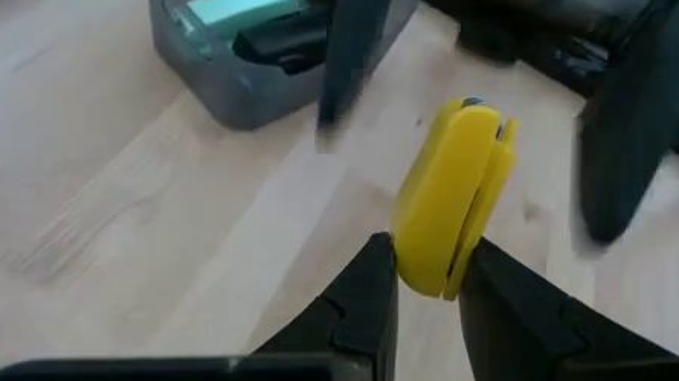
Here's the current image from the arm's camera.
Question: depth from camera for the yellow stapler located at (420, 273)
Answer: I'd say 9.7 centimetres.

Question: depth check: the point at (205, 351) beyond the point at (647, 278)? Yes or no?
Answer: No

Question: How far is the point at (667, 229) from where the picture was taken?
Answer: That's 48.5 centimetres.

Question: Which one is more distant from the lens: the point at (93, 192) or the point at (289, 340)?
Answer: The point at (93, 192) is more distant.

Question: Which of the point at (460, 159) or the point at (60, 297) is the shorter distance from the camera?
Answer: The point at (460, 159), it seems.

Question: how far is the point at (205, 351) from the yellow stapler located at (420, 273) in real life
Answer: About 23.5 centimetres apart.

